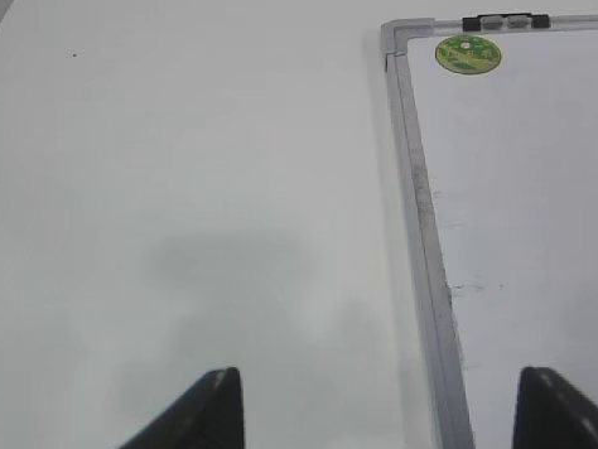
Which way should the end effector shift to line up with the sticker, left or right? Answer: right
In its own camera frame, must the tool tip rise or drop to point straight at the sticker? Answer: up
